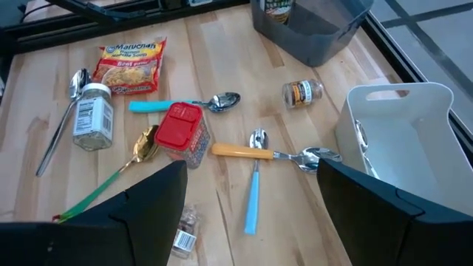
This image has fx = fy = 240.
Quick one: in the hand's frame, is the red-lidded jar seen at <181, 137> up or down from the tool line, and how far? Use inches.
The up/down move of the end effector in its own frame that lines it up with the red-lidded jar seen at <181, 137> is 2.3 in down.
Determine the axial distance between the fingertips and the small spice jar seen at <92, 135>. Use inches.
Around 9.5 in to go.
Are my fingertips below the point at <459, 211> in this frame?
No.
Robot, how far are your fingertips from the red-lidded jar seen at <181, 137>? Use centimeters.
About 21.1 cm from the red-lidded jar seen at <181, 137>.
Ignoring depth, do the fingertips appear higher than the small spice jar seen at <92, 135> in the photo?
No.
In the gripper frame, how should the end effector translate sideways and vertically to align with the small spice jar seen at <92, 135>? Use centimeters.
To center the small spice jar seen at <92, 135> on the tool axis, the gripper moves 22.8 cm left and 7.8 cm down.
